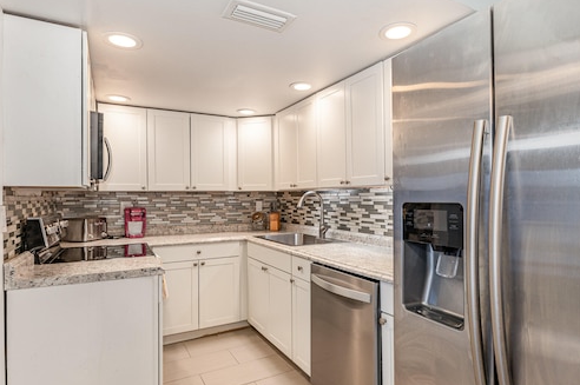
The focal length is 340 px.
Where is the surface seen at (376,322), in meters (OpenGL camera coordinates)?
(0.43, -0.64, -1.65)

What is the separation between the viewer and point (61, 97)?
183 centimetres

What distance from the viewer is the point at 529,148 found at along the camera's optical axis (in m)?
0.88

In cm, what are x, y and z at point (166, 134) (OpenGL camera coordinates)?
(-121, 57, -350)

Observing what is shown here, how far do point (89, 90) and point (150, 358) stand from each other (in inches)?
58.5

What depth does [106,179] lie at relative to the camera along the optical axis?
3241 millimetres

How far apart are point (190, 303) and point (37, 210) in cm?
138

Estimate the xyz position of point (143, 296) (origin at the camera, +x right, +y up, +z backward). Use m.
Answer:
(-0.76, -0.54, -1.84)

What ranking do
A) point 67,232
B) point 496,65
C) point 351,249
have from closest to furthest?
point 496,65, point 351,249, point 67,232

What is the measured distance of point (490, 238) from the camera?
3.01 feet

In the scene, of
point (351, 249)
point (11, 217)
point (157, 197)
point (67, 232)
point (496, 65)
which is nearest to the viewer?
point (496, 65)

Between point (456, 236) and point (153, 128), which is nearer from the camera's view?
point (456, 236)

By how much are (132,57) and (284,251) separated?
5.41 ft

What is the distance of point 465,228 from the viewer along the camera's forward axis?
102cm

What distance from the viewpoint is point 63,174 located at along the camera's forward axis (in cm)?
182

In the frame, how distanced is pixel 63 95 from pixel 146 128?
5.27 ft

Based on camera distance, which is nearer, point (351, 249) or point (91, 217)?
point (351, 249)

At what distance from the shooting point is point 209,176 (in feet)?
12.0

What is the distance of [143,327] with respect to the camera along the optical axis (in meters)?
1.83

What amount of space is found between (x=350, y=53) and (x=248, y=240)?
1.96 metres

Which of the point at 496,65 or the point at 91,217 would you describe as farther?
the point at 91,217

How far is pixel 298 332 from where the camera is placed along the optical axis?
2403 millimetres

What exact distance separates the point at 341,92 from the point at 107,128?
2.18m
